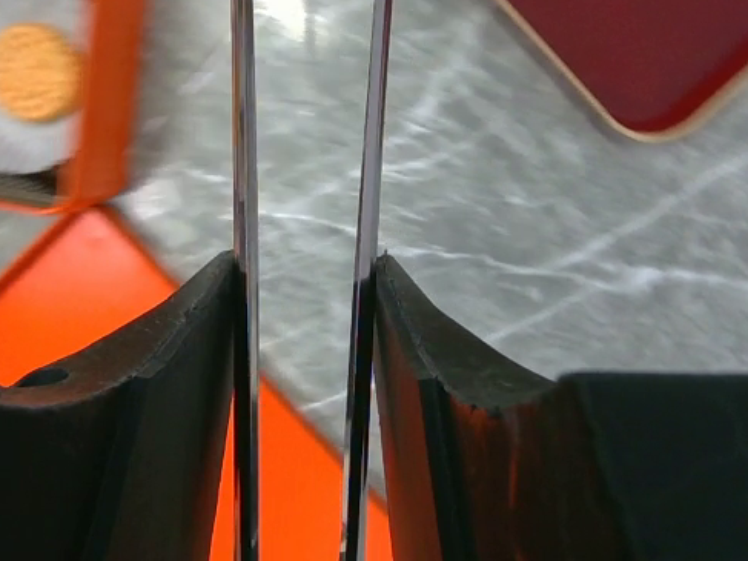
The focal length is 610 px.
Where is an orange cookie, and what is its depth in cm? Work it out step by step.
Pixel: (33, 68)
Endpoints: (24, 121), (37, 25)
Apparent span = √((37 − 24)² + (121 − 25)²) = 97 px
Physical span ≈ 4.7 cm
Depth = focal length × physical span / apparent span = 610 × 4.7 / 97 = 29.6 cm
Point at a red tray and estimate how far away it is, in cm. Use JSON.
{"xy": [658, 3], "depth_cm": 28.6}
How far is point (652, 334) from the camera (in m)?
0.309
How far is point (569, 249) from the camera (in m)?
0.305
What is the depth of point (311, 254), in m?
0.312
